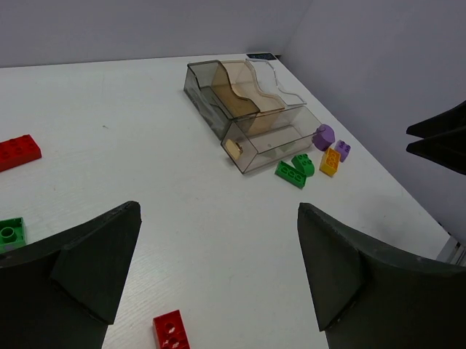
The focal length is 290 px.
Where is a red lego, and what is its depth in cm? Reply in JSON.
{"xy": [20, 150], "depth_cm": 38.7}
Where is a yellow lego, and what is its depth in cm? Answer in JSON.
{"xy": [330, 159], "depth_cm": 63.4}
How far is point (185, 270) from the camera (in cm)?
39.5
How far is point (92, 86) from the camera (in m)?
0.527
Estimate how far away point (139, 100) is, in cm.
55.1
